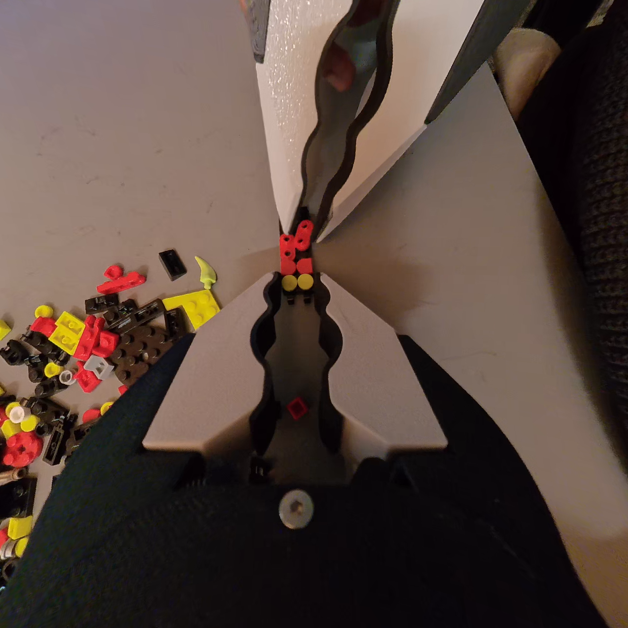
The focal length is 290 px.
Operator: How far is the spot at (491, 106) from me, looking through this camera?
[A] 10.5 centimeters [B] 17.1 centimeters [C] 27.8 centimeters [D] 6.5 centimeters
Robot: [B] 17.1 centimeters
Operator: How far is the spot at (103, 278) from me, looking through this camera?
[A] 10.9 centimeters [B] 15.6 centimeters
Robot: [B] 15.6 centimeters
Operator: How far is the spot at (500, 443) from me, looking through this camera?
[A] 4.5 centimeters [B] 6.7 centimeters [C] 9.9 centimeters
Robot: [B] 6.7 centimeters
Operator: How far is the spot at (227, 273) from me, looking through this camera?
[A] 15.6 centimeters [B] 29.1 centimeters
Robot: [A] 15.6 centimeters
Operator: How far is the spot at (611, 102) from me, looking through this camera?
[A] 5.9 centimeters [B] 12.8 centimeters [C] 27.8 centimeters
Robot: [B] 12.8 centimeters
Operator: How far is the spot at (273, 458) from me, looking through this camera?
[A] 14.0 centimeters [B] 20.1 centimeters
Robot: [A] 14.0 centimeters
